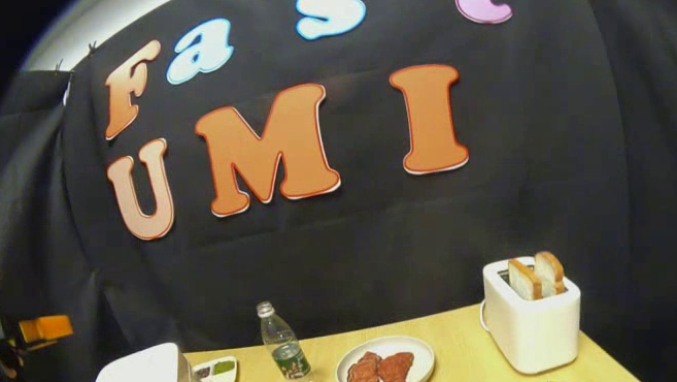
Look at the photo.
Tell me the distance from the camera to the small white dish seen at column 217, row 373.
68.2 centimetres
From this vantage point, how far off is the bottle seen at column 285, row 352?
51.1 centimetres
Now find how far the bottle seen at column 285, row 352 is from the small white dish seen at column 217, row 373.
34.2 centimetres
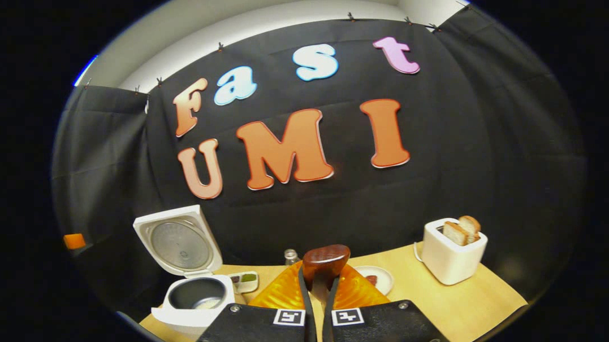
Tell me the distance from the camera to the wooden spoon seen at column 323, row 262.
9.7 centimetres
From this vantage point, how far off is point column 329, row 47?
60.4 centimetres
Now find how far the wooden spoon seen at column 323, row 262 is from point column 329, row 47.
85.3 centimetres
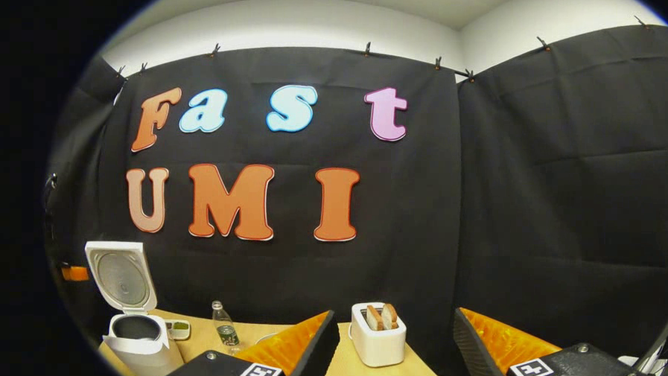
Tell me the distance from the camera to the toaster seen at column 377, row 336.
48.2 centimetres
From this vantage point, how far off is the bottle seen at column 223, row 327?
50.2 centimetres
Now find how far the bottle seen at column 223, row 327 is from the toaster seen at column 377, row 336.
42.9 centimetres
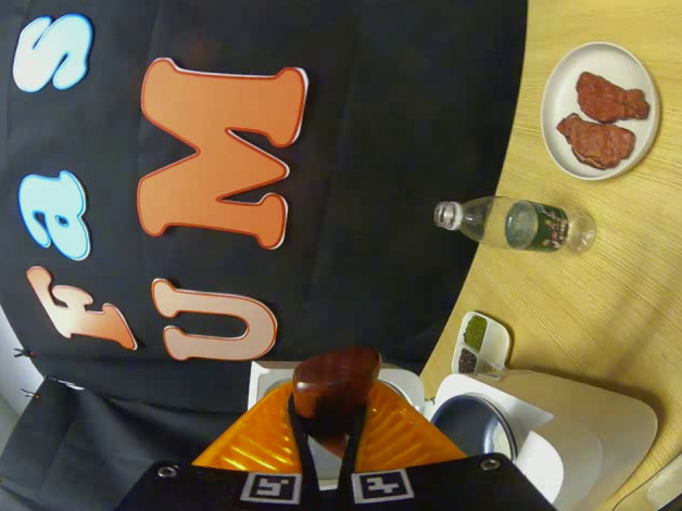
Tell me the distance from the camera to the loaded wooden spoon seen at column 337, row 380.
10.6 centimetres
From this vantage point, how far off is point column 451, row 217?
32.8 centimetres
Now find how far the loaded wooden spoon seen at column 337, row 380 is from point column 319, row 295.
61.2 centimetres
